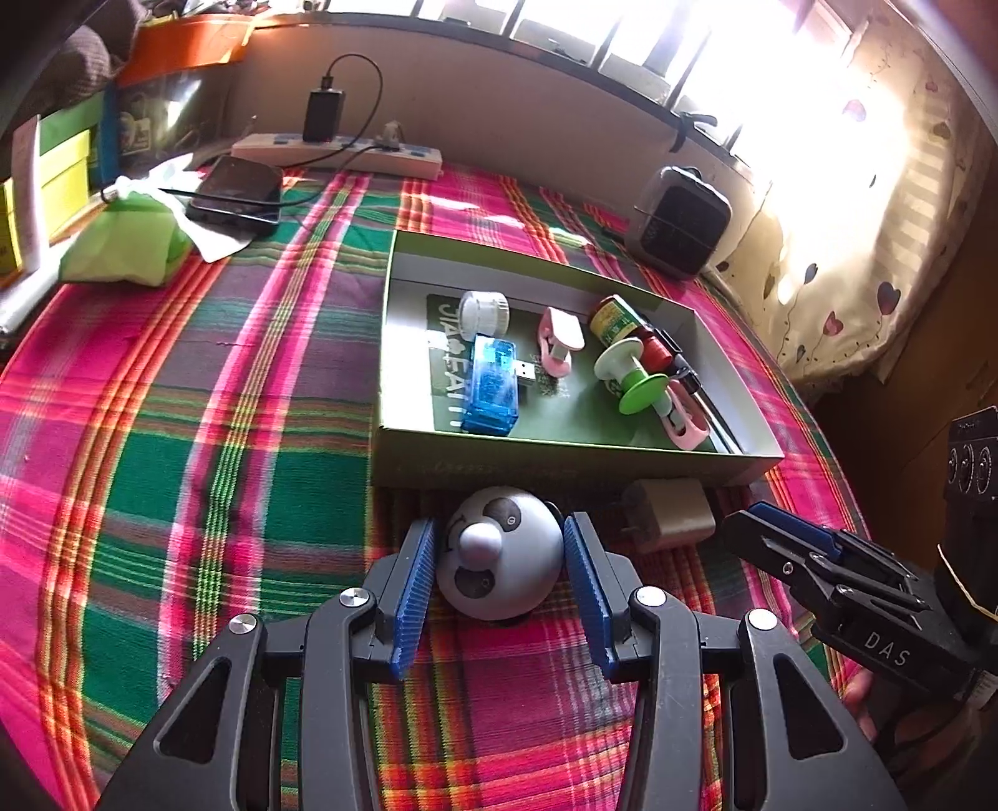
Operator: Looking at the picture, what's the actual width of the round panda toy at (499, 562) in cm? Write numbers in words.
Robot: four centimetres
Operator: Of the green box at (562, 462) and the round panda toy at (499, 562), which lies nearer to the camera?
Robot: the round panda toy
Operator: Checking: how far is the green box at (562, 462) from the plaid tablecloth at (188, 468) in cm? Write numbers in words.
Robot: fifteen centimetres
